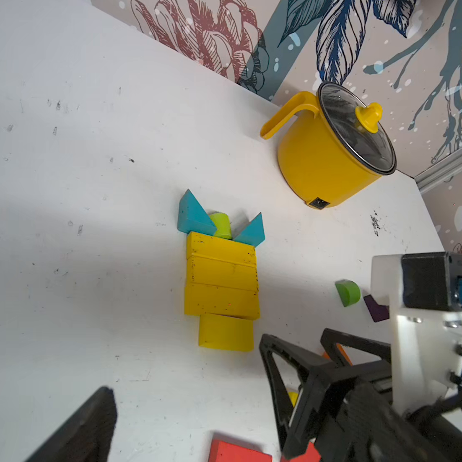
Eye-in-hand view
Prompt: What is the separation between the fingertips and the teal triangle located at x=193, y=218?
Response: Distance is 24.4 centimeters.

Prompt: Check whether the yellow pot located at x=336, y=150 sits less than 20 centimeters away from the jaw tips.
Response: No.

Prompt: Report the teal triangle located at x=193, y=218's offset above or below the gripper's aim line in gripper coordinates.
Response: The up/down move of the end effector in its own frame that lines it up with the teal triangle located at x=193, y=218 is 3.9 centimeters down.

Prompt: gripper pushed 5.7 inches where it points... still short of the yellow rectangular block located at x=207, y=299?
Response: Yes.

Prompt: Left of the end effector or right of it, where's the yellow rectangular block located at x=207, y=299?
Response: Confirmed: left.

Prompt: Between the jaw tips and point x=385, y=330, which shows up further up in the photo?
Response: Point x=385, y=330 is further up in the photo.

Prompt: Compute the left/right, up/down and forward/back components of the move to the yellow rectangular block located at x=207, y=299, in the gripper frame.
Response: The gripper should go 2.7 centimeters to the left, 10.6 centimeters down and 18.4 centimeters forward.

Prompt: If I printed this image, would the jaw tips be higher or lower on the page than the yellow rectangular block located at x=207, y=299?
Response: The jaw tips are lower in the image.

